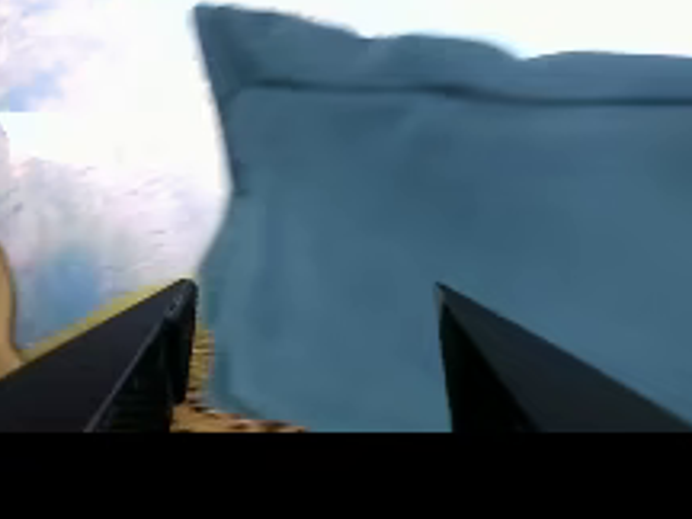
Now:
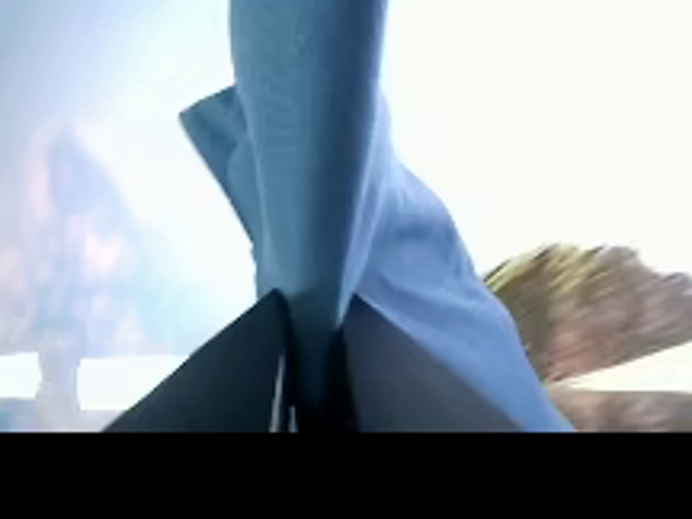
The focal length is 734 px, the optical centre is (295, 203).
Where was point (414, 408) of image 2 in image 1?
on the gripper
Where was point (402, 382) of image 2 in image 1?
on the gripper
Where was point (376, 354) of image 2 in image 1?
on the gripper
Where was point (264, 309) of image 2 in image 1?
on the gripper
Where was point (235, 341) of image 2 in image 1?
on the gripper
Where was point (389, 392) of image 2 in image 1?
on the gripper
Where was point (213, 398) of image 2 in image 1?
on the gripper
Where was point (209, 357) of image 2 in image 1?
on the gripper
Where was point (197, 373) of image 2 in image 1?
on the gripper
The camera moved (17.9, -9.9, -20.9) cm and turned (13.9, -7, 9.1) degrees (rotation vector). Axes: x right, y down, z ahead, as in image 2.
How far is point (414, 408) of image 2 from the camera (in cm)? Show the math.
Match in image 1: it moves with the camera, so can't triangulate
Estimated depth ≈ 10.4 cm
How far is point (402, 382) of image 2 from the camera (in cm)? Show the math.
Match in image 1: it moves with the camera, so can't triangulate
Estimated depth ≈ 11.2 cm
